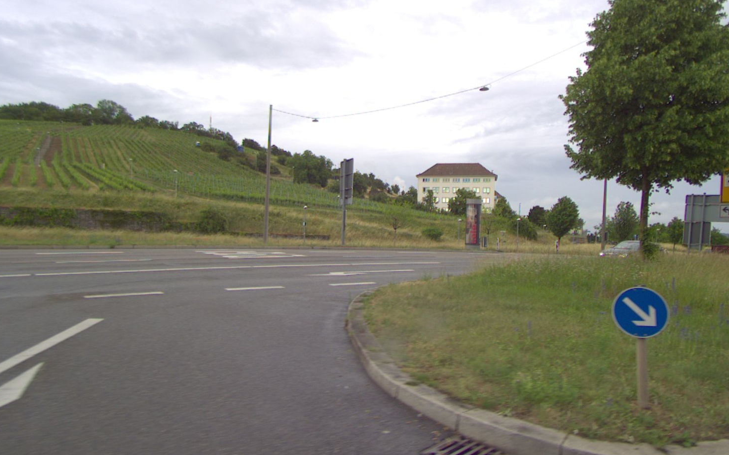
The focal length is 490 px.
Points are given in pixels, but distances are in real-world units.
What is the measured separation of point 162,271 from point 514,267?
32.0 ft

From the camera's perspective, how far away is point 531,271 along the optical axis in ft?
43.0

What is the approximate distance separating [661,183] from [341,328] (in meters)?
14.4

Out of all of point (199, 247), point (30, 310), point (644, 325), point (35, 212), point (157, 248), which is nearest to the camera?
point (644, 325)

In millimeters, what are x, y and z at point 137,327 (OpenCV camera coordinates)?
(-3219, 1358, 6730)

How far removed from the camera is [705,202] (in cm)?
2276

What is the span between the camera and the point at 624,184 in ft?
52.9

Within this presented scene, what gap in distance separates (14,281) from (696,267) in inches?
628

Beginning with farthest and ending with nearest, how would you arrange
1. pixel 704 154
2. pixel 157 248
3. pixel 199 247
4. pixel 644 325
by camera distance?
pixel 199 247 → pixel 157 248 → pixel 704 154 → pixel 644 325

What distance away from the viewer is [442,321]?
7257mm

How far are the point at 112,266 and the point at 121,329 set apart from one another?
26.9ft

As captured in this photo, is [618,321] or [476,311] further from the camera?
[476,311]

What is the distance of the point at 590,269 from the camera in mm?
12621

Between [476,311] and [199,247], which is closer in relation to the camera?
[476,311]

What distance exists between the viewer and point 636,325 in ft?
13.9

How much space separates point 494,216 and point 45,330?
55490mm

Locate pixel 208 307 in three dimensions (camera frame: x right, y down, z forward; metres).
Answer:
(-2.76, 1.36, 8.50)

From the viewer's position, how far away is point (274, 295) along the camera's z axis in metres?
10.4

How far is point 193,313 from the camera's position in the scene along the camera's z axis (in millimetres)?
7887

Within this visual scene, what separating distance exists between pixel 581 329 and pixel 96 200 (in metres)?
57.0

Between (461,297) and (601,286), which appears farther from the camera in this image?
(601,286)

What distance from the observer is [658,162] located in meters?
14.1

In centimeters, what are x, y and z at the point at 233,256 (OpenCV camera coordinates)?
(-501, 108, 1841)
